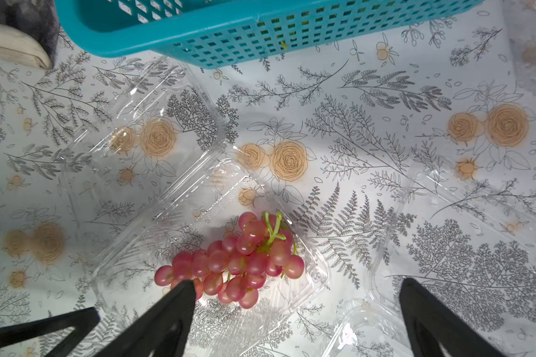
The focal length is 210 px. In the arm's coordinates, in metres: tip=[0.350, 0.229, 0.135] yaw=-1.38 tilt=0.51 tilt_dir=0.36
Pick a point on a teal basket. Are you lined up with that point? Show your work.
Teal basket: at (209, 23)
Spot straight below the gripper: (307, 228)
Error right in the picture ~ -0.054 m
Error up in the picture ~ 0.132 m
Picture right, in the arm's axes = (cos(yaw), sin(yaw)) = (cos(-1.38), sin(-1.38)) = (0.190, -0.982)
Picture up, in the arm's axes = (-sin(yaw), cos(yaw)) = (0.982, 0.190)
Move = error right * picture right + error up * picture up = -0.054 * (0.190, -0.982) + 0.132 * (0.982, 0.190) = (0.119, 0.078) m
Target = tip + move = (0.350, 0.229) + (0.119, 0.078) = (0.469, 0.307) m
Length of the move = sqrt(0.119**2 + 0.078**2) = 0.142 m
Lined up (within 0.02 m)? 0.142 >= 0.02, so no
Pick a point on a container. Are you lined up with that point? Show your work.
Container: at (474, 238)
Spot straight below the gripper: (307, 228)
Error right in the picture ~ 0.166 m
Error up in the picture ~ -0.007 m
Picture right, in the arm's axes = (cos(yaw), sin(yaw)) = (cos(-1.38), sin(-1.38)) = (0.190, -0.982)
Picture up, in the arm's axes = (-sin(yaw), cos(yaw)) = (0.982, 0.190)
Move = error right * picture right + error up * picture up = 0.166 * (0.190, -0.982) + (-0.007) * (0.982, 0.190) = (0.025, -0.164) m
Target = tip + move = (0.350, 0.229) + (0.025, -0.164) = (0.375, 0.065) m
Length of the move = sqrt(0.025**2 + (-0.164)**2) = 0.166 m
Lined up (within 0.02 m)? 0.166 >= 0.02, so no
